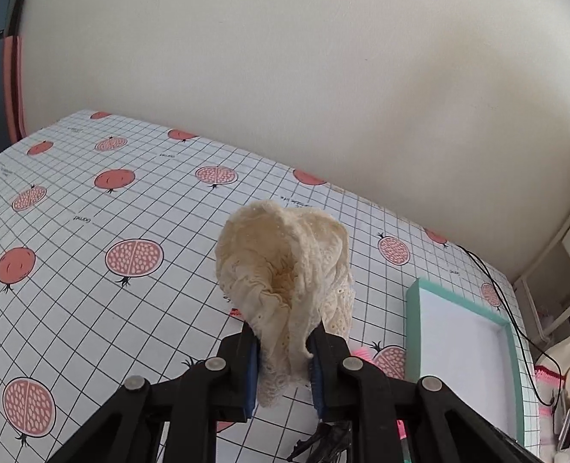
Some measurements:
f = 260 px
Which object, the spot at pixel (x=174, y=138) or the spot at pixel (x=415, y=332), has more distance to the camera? the spot at pixel (x=174, y=138)
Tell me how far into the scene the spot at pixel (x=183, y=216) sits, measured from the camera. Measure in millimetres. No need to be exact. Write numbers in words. three hundred forty-five millimetres
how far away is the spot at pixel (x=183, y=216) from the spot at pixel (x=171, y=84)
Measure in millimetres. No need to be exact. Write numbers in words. four hundred twenty-one millimetres
